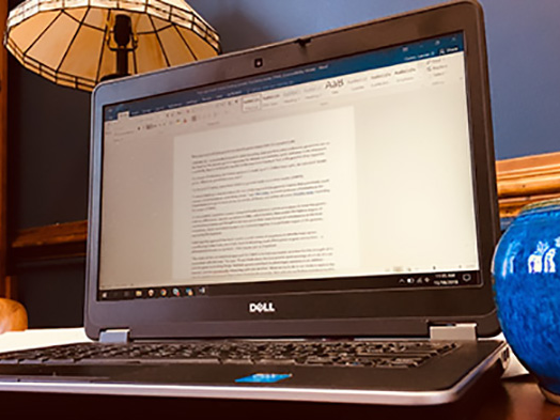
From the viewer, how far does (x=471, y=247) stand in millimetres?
554

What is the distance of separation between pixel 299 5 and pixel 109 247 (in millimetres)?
793

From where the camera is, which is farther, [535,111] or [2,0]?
[2,0]

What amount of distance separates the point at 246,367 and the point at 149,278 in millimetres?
348

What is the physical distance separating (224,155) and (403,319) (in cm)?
26

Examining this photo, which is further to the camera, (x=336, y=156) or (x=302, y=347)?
(x=336, y=156)

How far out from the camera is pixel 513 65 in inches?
41.6

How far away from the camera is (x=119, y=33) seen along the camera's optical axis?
1199 mm

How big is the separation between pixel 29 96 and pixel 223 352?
1612mm

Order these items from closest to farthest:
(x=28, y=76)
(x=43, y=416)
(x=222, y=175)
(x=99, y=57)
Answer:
(x=43, y=416)
(x=222, y=175)
(x=99, y=57)
(x=28, y=76)

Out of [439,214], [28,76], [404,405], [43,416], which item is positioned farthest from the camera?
[28,76]

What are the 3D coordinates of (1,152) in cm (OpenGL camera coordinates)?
(-81, 17, -178)

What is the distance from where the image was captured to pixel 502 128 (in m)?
1.06

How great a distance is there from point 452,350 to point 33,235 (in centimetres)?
152

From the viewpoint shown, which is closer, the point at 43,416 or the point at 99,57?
the point at 43,416

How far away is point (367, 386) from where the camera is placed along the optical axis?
0.27 meters

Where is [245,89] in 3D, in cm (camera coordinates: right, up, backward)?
(-4, 13, -69)

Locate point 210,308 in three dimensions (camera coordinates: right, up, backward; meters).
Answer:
(-0.07, -0.10, -0.65)

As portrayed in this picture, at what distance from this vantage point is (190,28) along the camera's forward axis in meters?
1.13

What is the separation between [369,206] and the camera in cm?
60

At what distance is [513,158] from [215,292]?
0.62 meters

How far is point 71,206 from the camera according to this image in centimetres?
167

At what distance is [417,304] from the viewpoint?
0.56 m
